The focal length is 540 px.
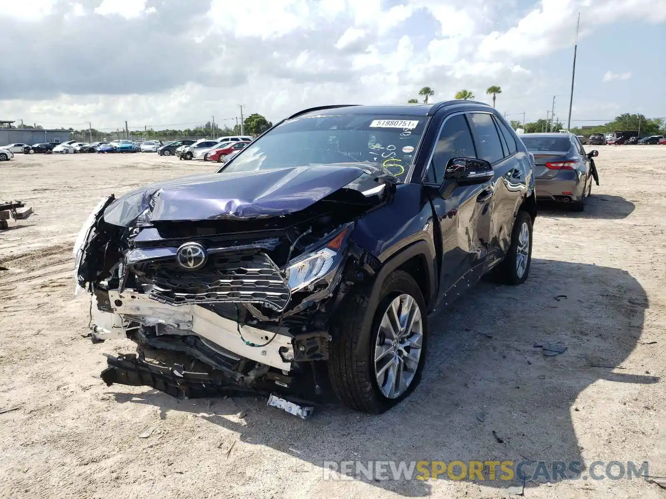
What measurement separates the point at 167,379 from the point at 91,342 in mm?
1511

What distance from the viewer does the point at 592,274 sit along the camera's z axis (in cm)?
657

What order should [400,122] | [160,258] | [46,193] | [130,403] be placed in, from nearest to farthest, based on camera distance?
[160,258]
[130,403]
[400,122]
[46,193]

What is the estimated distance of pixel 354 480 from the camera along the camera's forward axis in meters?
2.76

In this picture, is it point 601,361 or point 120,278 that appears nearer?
point 120,278

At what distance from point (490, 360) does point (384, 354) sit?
50.8 inches

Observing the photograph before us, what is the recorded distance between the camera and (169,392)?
3451 millimetres

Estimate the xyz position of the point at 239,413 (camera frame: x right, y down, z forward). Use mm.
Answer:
(-586, 1025, 3379)

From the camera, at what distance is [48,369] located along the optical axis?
3994mm

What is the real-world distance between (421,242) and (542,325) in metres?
2.08

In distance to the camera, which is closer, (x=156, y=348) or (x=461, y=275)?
(x=156, y=348)

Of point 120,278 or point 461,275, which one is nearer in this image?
point 120,278

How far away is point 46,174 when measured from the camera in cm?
2408

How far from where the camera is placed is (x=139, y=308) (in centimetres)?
302

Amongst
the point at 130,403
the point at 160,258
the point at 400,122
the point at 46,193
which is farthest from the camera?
the point at 46,193

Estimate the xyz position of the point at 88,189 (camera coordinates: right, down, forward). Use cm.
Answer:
(-749, -185, 1661)

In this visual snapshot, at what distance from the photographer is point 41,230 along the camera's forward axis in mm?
9445

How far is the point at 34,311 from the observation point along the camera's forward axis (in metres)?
5.21

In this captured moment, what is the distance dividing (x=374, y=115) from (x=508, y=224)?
1.98 meters

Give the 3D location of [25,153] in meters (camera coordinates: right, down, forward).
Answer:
(-33.37, -10.46, 58.78)

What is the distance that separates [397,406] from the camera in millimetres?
3439

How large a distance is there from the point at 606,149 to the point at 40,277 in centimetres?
4575

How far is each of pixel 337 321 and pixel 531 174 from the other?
4255 mm
